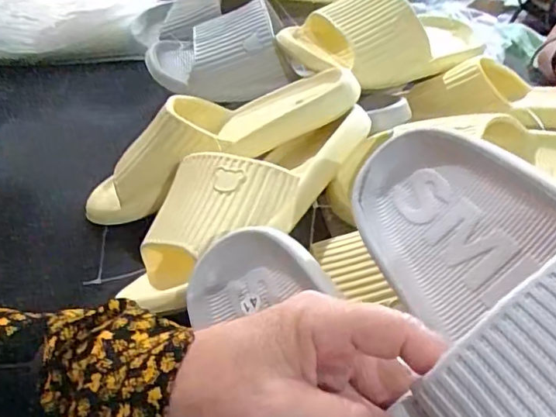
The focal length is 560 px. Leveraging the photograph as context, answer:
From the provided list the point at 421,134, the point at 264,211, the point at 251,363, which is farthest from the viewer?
the point at 264,211

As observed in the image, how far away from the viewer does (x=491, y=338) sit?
202mm

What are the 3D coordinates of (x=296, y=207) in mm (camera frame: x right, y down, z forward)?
(13, -1, 409)

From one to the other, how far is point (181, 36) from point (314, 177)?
1.041 feet

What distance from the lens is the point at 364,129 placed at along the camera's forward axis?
47.2 centimetres

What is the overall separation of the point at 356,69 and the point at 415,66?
65 mm

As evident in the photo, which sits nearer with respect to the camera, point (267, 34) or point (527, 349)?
point (527, 349)

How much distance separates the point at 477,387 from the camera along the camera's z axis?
20.3 cm

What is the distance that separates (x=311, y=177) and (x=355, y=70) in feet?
0.653

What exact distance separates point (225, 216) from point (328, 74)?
200 mm

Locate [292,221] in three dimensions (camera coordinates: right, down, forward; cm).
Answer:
(1.1, 0.9, 40.7)

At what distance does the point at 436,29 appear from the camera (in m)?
0.645

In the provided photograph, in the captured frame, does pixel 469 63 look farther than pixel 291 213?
Yes

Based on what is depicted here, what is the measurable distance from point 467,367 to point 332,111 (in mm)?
314

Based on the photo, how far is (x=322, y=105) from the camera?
1.574 feet

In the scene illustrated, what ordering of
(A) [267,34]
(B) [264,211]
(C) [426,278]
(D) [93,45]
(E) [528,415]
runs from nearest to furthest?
(E) [528,415] → (C) [426,278] → (B) [264,211] → (A) [267,34] → (D) [93,45]

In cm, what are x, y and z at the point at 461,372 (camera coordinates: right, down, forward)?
(6.6, 5.9, 20.5)

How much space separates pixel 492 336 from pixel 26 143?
621mm

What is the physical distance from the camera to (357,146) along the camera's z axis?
1.503 feet

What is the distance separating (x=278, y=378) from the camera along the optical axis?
21.1 centimetres

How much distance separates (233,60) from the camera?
596 mm

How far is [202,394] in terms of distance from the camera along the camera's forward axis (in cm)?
21.7

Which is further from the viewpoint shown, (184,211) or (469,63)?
(469,63)
